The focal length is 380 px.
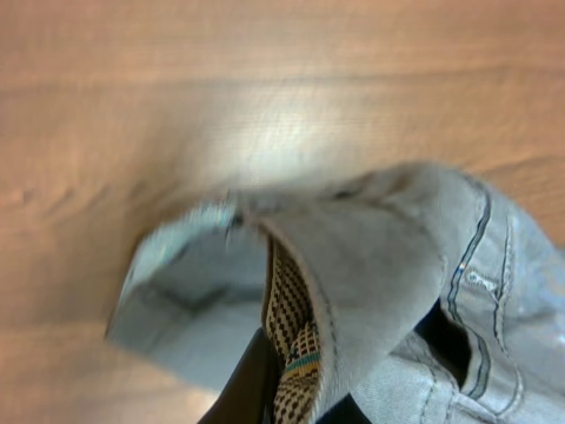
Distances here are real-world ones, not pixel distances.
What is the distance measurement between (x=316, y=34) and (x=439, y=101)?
0.145m

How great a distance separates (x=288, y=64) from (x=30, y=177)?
0.824 feet

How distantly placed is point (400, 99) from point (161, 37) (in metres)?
0.236

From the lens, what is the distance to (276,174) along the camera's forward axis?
36.7cm

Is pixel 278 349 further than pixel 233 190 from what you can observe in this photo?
No

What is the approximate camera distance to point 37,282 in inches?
13.17

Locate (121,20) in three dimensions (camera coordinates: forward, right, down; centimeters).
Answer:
(33.5, -14.0, -16.7)

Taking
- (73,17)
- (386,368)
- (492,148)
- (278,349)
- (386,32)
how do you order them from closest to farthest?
(278,349) → (386,368) → (73,17) → (386,32) → (492,148)

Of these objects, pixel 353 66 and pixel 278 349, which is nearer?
pixel 278 349

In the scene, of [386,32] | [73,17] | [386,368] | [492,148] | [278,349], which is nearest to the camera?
[278,349]

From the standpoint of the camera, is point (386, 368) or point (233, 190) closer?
point (386, 368)

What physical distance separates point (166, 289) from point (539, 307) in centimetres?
37.1

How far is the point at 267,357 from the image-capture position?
76 mm

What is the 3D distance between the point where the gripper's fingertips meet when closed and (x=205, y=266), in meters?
0.262

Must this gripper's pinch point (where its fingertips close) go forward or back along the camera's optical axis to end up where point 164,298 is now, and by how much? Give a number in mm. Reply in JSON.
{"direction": "forward", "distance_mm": 254}

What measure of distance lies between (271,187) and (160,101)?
4.98 inches

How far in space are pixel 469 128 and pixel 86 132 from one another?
0.375 m

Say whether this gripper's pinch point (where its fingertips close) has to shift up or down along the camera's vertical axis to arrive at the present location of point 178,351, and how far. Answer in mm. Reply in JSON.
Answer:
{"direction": "down", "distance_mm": 95}

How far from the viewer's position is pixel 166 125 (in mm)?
347

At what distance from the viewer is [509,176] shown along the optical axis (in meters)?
0.413

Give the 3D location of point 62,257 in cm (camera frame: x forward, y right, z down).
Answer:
(33.7, -19.3, 4.0)

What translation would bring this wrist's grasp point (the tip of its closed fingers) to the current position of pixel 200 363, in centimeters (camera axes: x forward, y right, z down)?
(26.1, -7.7, 10.7)

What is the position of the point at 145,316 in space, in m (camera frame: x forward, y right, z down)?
(0.350, -0.125, 0.095)

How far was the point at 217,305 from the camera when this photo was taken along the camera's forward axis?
0.351m

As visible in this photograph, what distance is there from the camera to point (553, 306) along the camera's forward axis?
38.7cm

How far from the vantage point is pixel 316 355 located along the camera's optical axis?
0.252 ft

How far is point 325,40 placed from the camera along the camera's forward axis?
0.368 metres
